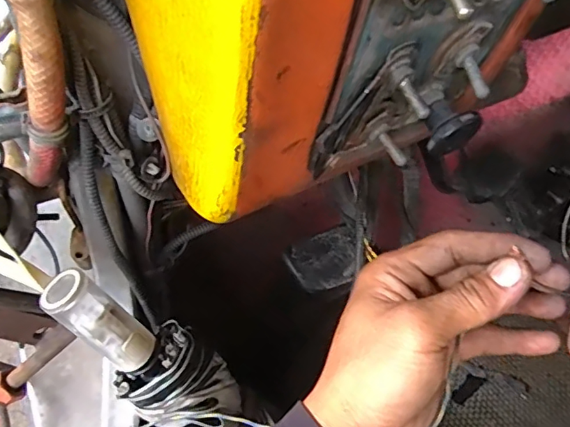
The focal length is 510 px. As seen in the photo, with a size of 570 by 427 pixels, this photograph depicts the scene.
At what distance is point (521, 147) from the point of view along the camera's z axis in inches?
36.64

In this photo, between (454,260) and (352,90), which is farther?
(454,260)

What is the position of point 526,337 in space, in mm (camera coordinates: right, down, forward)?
(138, 71, 301)

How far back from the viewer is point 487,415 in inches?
24.18

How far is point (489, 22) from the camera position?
22.6 centimetres

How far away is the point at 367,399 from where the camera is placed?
24.8 centimetres

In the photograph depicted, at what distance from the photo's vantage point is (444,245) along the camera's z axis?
281 millimetres

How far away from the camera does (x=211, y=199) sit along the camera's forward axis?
25.1 cm

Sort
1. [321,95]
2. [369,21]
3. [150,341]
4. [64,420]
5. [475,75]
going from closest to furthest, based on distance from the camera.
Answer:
[369,21]
[321,95]
[475,75]
[150,341]
[64,420]

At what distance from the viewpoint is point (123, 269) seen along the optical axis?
1.204 ft

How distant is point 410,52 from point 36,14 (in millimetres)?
164

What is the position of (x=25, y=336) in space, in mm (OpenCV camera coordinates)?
(-232, 110, 438)

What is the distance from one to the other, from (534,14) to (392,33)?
0.291ft

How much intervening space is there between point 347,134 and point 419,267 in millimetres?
90

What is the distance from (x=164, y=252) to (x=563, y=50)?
2.740 feet

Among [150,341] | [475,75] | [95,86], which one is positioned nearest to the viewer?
[475,75]

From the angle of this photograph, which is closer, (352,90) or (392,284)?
(352,90)

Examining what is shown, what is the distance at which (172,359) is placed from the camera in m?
0.355

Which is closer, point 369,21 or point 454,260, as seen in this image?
point 369,21

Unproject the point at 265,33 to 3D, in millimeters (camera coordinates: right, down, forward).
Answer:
(-6, -56, 158)

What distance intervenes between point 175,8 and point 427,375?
0.198 meters

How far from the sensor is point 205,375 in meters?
0.374
